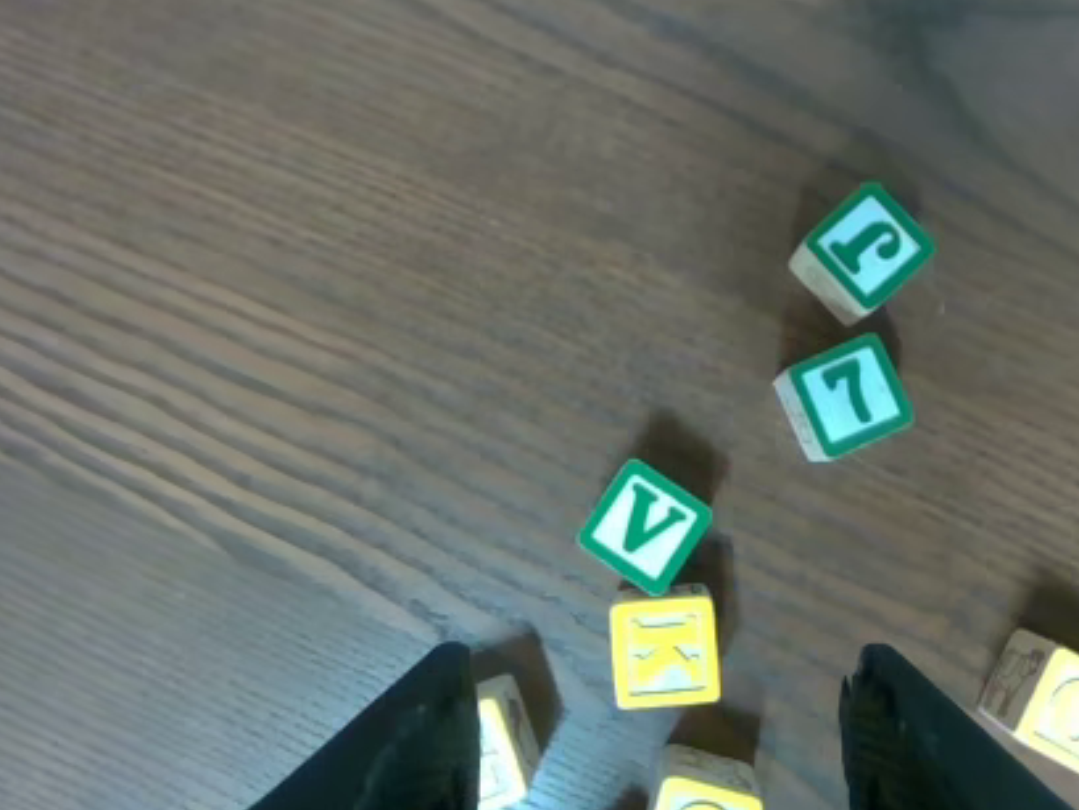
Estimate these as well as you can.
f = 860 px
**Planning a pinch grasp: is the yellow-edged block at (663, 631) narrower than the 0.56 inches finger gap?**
no

